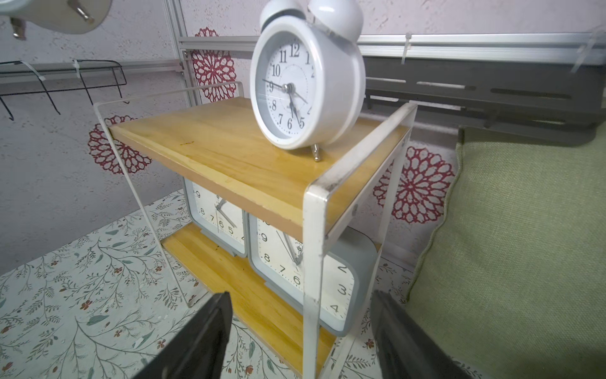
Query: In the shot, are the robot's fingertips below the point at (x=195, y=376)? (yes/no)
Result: No
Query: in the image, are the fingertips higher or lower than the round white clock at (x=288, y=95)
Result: Lower
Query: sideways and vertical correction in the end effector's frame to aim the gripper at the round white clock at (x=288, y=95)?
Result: Left by 1.1 cm, up by 7.3 cm
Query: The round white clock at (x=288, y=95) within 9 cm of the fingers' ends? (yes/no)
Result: No
